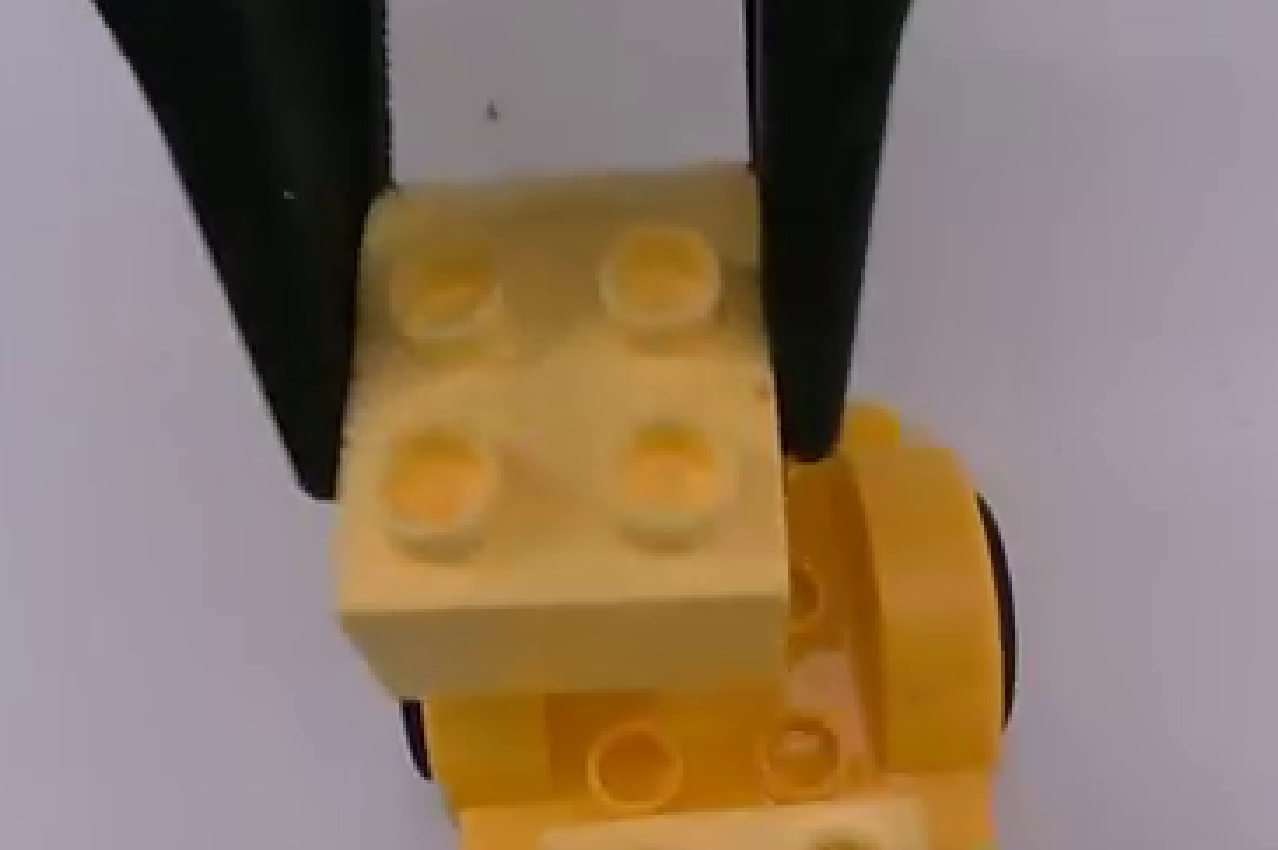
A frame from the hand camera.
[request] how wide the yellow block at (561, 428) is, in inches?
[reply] 1.2 in
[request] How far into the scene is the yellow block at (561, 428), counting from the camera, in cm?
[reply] 10.0 cm
